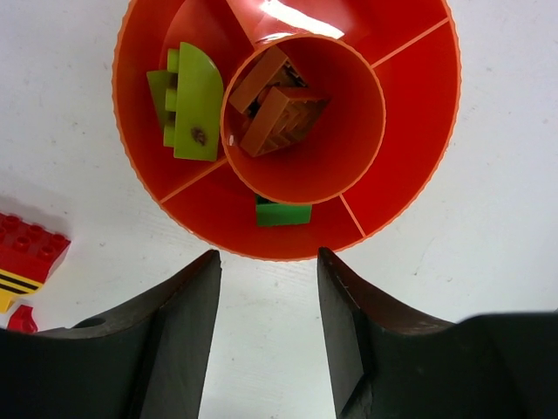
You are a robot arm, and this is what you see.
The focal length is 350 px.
Input: What's the distance from my viewpoint to the point at (493, 58)?
Output: approximately 0.241 m
Input: Given the central cup at (349, 131) and the point at (529, 17), return the one closer to the camera.
Output: the central cup at (349, 131)
Input: What's the depth of the point at (453, 224) in this frame?
Output: approximately 0.298 m
Input: In terms of distance to the camera, which is greater: the point at (268, 405) or the point at (214, 93)?
Output: the point at (268, 405)
Input: am i right that the point at (161, 214) is further from camera than the point at (389, 210)
True or false?
Output: true
Input: Say how far the point at (161, 214) is from the central cup at (349, 131).
Output: approximately 0.165 m
Input: How much distance lies between the point at (389, 210) and the point at (214, 93), point to point?
Output: approximately 0.104 m
